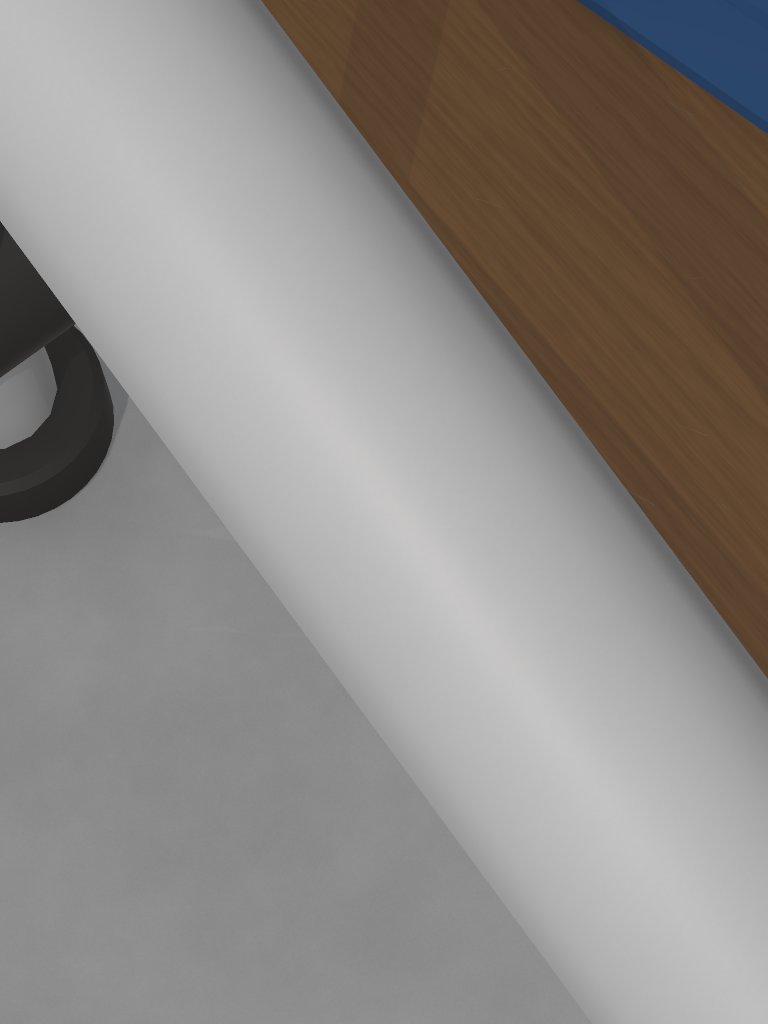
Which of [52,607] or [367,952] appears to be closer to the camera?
[367,952]

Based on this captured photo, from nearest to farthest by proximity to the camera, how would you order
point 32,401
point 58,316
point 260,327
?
1. point 260,327
2. point 58,316
3. point 32,401

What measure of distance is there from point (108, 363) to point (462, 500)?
2.44 inches

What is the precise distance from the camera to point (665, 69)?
1.791 m

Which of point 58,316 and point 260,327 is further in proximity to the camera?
point 58,316

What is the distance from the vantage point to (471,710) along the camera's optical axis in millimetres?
239

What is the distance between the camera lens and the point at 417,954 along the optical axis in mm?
640

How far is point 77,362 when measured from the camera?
706 millimetres

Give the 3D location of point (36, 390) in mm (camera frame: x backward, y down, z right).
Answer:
(-674, -50, -142)

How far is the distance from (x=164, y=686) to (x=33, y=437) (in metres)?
0.118

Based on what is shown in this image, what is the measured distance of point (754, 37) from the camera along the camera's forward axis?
70.38 inches

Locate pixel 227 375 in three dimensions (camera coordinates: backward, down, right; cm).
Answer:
(-24.1, -2.0, -2.3)

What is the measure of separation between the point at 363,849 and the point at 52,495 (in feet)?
0.656

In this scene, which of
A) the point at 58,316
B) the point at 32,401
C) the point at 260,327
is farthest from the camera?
the point at 32,401

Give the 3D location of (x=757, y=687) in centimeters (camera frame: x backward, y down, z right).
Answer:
(-25.1, 2.7, 5.7)

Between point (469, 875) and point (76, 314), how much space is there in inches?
17.34

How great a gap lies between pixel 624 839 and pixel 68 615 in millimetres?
491

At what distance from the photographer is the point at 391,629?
9.51 inches

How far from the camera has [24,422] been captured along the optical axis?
68.1 centimetres

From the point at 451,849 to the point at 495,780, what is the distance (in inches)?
16.77

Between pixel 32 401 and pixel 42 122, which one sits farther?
pixel 32 401

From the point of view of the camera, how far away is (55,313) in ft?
2.042

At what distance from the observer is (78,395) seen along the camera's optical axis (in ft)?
2.297
